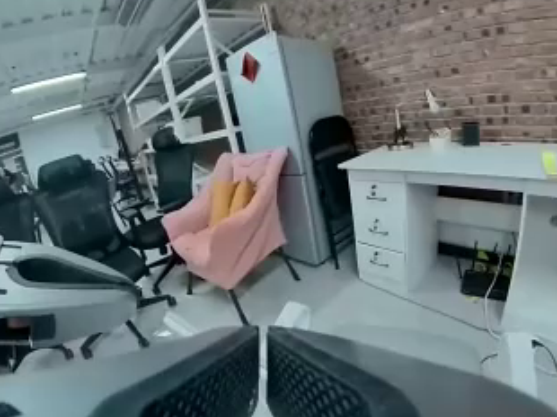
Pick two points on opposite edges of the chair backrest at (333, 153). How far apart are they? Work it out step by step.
Real span ≈ 63.8 cm
Edge pixels: (325, 117), (346, 212)
Span in the image = √((346 − 325)² + (212 − 117)²) = 97 px
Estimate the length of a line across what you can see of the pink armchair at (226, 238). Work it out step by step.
Real span ≈ 69.4 cm
Edge pixels: (171, 244), (282, 233)
Span in the image = √((282 − 171)² + (244 − 233)²) = 112 px
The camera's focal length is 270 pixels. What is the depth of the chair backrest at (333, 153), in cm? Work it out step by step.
Depth = focal length × real span ÷ span in the image = 270 × 63.8 ÷ 97 = 177.6 cm
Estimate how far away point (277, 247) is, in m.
1.667
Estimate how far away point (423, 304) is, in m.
1.276
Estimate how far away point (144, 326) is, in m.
1.570
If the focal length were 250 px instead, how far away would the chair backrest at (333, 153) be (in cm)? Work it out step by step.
Depth = focal length × real span ÷ span in the image = 250 × 63.8 ÷ 97 = 164.4 cm
